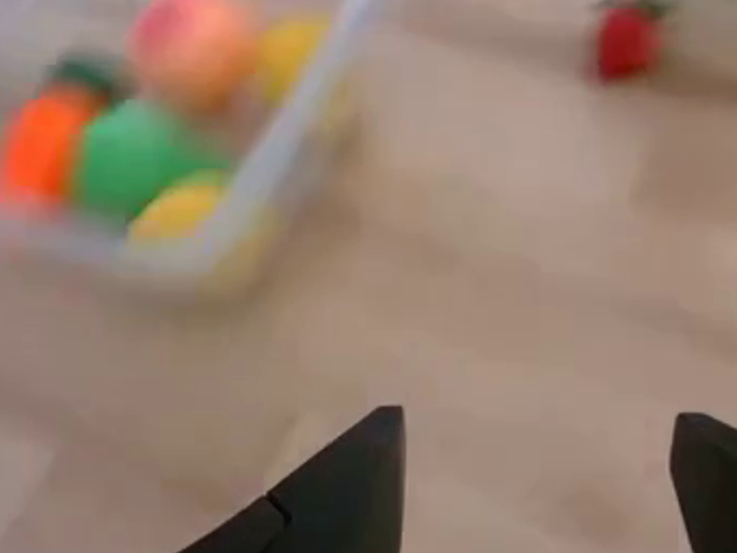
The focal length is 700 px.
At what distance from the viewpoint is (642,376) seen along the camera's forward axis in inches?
9.92

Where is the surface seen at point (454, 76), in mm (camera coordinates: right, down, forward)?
(44, -98, 350)

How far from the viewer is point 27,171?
0.31m

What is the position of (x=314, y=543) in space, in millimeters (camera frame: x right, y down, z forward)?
(-5, 25, 65)

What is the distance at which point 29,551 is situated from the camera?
26.1 cm

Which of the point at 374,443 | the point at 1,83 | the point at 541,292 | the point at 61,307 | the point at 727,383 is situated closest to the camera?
the point at 374,443

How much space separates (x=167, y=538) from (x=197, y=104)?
18.3 cm

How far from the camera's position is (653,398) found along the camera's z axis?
247 mm

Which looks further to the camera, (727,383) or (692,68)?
(692,68)

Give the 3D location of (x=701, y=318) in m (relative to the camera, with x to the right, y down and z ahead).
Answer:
(0.131, 0.016, 0.260)

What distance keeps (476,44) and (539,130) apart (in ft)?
0.22

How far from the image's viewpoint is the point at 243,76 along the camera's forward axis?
1.088 ft

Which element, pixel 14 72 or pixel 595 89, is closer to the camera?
pixel 595 89

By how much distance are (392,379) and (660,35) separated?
0.20 metres

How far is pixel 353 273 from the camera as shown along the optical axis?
0.981ft

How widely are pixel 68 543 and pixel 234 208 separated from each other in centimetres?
13.6

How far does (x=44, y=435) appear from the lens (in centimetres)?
28.5

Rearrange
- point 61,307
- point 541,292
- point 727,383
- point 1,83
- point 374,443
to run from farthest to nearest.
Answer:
1. point 1,83
2. point 61,307
3. point 541,292
4. point 727,383
5. point 374,443

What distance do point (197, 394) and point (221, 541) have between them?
224 millimetres

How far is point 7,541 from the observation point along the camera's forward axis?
26.5cm

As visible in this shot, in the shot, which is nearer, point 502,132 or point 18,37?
point 502,132

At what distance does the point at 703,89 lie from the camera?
1.052ft

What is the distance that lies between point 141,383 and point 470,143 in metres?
0.17
